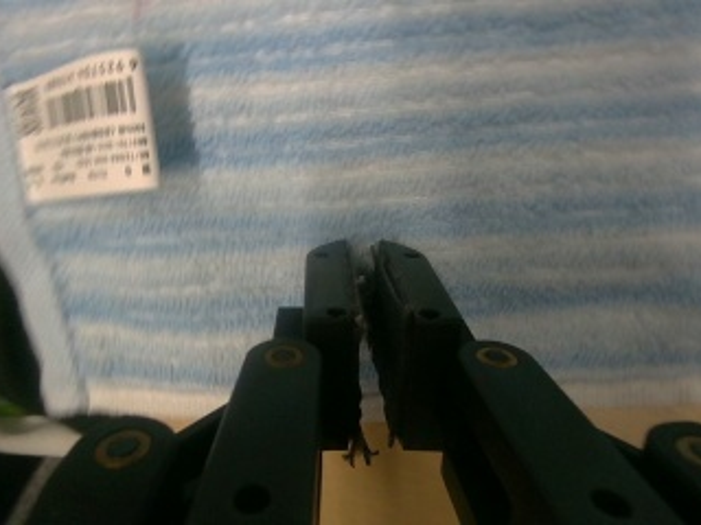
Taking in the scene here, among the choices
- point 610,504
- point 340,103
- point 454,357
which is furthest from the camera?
point 340,103

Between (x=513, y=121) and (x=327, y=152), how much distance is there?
49 mm

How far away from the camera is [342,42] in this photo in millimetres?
122

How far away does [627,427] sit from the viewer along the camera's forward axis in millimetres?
113

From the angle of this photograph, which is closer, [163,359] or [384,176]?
[384,176]

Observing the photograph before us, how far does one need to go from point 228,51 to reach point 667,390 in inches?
5.30

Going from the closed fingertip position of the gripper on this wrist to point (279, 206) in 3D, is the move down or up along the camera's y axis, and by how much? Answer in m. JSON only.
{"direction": "up", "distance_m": 0.021}

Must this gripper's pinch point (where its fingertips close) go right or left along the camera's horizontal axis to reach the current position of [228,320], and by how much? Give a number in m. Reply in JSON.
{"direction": "left", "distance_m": 0.034}

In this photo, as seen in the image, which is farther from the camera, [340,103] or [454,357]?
[340,103]

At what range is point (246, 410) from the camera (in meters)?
0.06

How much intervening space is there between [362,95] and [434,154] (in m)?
0.02

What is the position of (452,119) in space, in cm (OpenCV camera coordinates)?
(2.5, -3.6, 12.0)

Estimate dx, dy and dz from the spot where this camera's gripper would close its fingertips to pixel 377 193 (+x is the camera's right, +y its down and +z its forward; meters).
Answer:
(0.006, -0.023, 0.002)

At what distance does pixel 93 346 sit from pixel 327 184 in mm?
90

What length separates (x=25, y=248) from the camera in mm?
133

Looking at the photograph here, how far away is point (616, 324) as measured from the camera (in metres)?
0.11

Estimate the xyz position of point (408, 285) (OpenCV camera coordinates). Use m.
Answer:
(0.010, 0.004, 0.086)

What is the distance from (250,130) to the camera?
0.11 metres

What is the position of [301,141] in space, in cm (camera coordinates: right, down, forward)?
(-1.2, -2.9, 11.4)

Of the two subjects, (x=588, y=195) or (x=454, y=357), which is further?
(x=588, y=195)

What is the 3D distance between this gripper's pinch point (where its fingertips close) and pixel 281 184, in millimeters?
32

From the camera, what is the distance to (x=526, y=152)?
12.3cm

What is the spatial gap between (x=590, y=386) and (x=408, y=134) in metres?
0.07

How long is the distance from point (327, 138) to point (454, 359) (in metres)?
0.06

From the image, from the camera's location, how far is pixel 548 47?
0.12 metres

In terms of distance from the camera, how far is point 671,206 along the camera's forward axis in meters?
0.13

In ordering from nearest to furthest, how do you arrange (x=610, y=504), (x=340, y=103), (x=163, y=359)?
(x=610, y=504)
(x=340, y=103)
(x=163, y=359)
